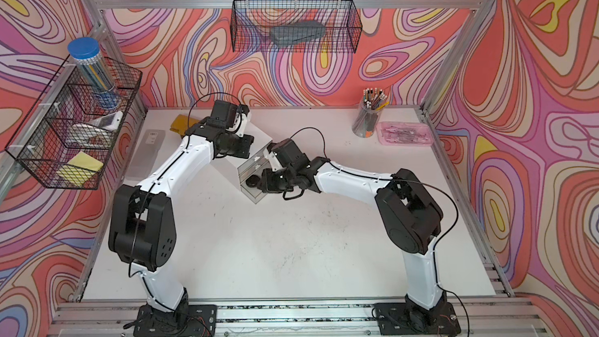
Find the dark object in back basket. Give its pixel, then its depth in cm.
(306, 29), 89.2 cm
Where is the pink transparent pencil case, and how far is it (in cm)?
(392, 134), 113.2 cm
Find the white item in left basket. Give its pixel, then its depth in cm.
(111, 122), 74.3 cm
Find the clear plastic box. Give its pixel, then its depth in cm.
(153, 139), 109.0 cm
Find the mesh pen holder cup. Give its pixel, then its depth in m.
(365, 121), 1.088 m
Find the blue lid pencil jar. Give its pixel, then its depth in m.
(86, 52), 0.711 m
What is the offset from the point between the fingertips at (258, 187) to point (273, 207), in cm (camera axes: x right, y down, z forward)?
4.7, 6.9, 3.4
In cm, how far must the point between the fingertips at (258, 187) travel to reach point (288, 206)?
11.8
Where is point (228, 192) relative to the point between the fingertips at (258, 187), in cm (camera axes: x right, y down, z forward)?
-10.3, 2.6, 5.9
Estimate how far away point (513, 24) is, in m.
0.827
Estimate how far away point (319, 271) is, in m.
0.838
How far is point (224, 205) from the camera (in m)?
0.958
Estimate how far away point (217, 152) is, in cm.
66.5
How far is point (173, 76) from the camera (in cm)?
114.9
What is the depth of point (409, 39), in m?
1.038
